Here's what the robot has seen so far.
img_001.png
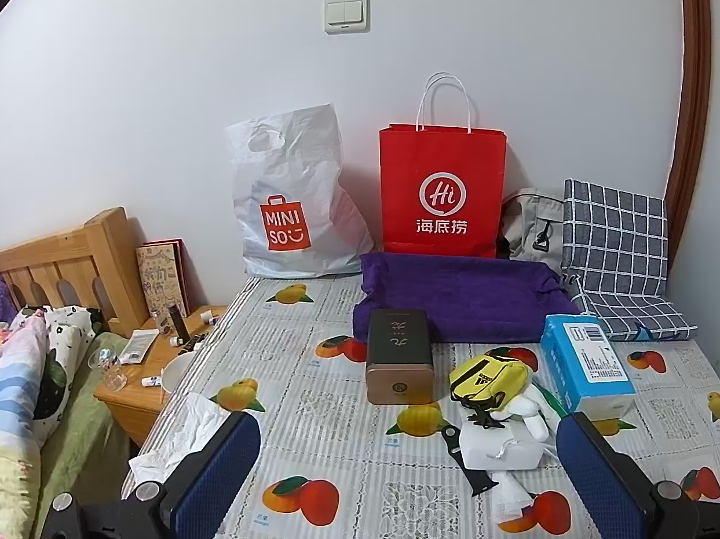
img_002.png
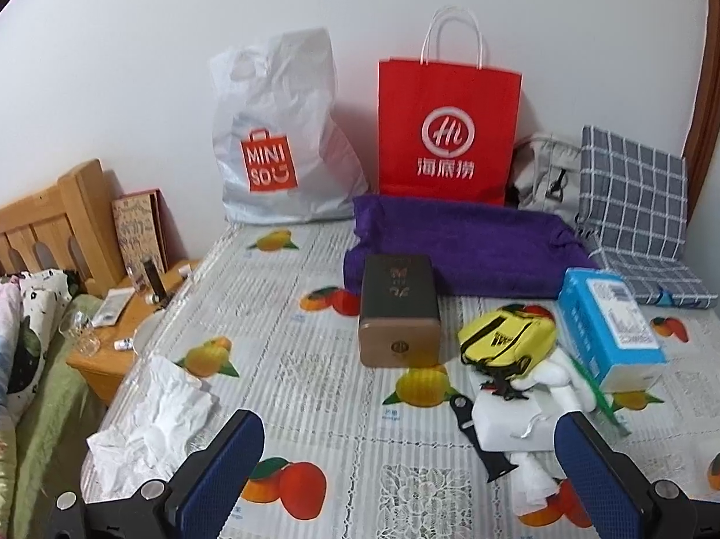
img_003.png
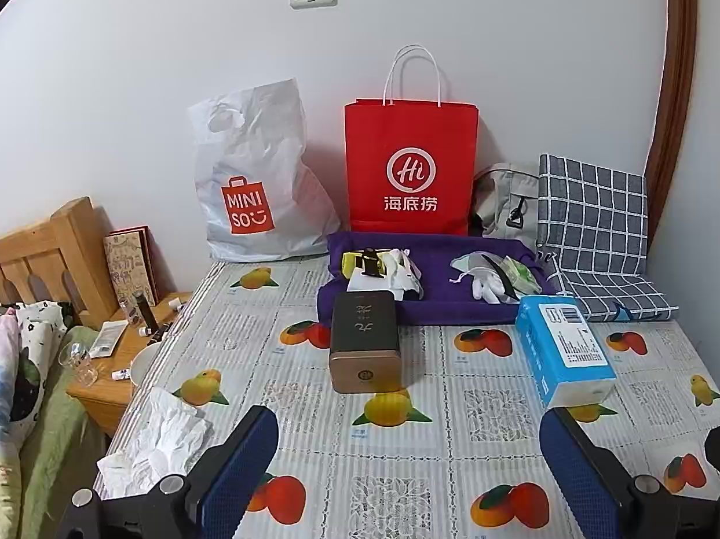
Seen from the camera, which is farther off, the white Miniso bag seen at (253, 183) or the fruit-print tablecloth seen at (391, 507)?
white Miniso bag
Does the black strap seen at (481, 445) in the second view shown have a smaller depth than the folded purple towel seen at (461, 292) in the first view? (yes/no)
Yes.
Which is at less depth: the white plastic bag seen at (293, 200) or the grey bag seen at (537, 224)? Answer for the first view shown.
white plastic bag
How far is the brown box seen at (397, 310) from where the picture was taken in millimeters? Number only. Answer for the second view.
347
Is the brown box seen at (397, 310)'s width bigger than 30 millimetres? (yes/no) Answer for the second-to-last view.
Yes.
